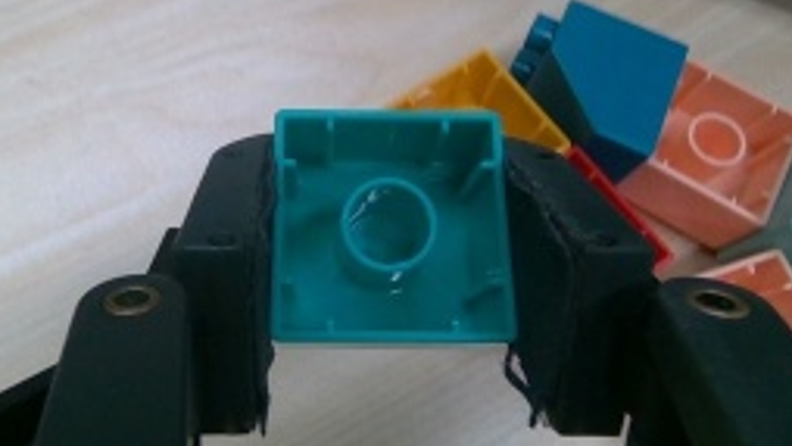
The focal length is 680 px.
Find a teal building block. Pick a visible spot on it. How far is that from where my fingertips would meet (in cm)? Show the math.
Where the fingertips would meet: pixel (381, 204), depth ≈ 11.4 cm
Teal building block: pixel (391, 276), depth ≈ 8.9 cm
Ahead = object depth - fingertip depth = 8.9 - 11.4 = -2.5 cm
Right of the fingertips ≈ -0.1 cm
Down from the fingertips ≈ 0.8 cm
Distance = sqrt(ahead^2 + right^2 + down^2) = sqrt((-2.5)^2 + (-0.1)^2 + 0.8^2) = 2.6 cm
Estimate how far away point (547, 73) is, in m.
0.158
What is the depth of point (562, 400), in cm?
7.7
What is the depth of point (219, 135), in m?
0.180
